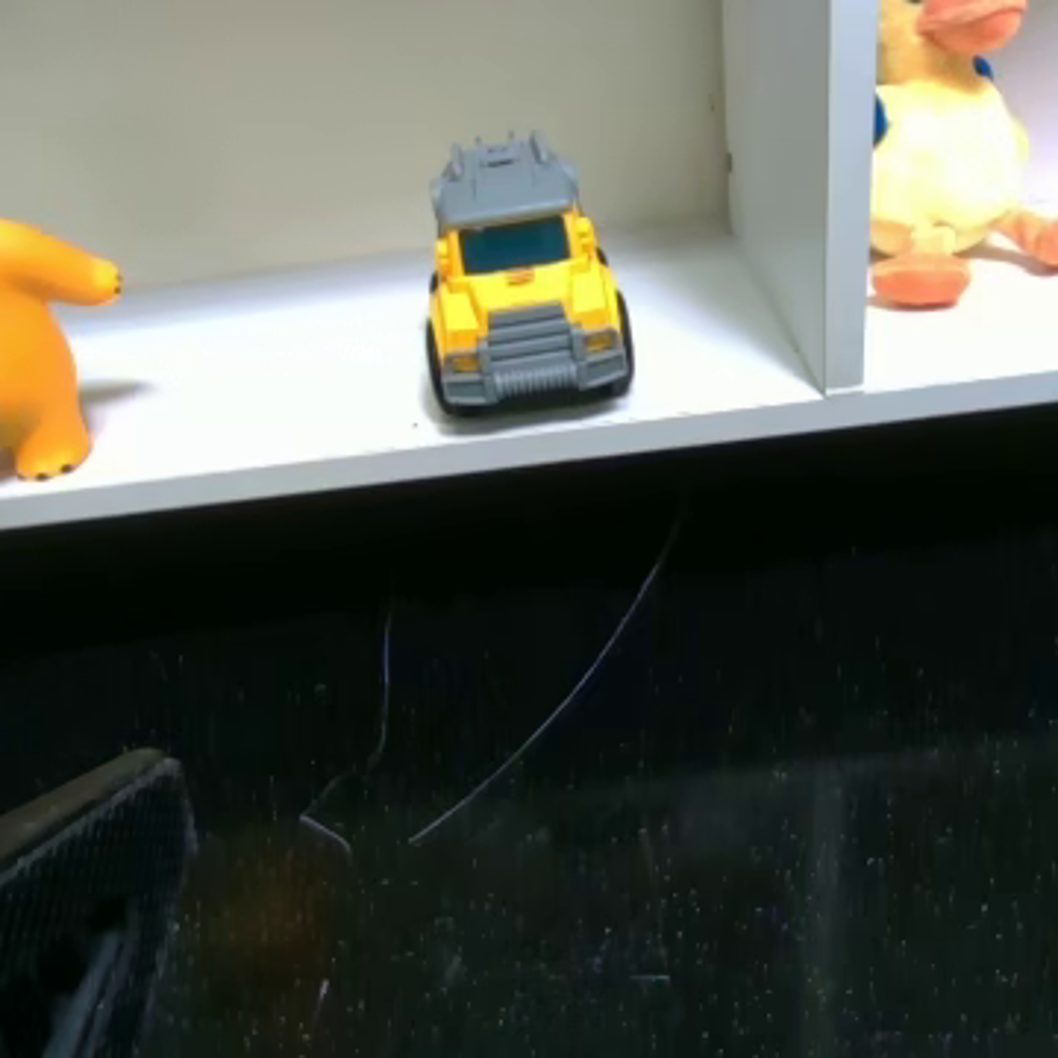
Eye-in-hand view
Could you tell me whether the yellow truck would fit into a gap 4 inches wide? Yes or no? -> Yes
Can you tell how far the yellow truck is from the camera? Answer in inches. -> Approximately 11.0 inches.
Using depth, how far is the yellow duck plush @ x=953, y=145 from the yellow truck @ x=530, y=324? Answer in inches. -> I get 6.5 inches.
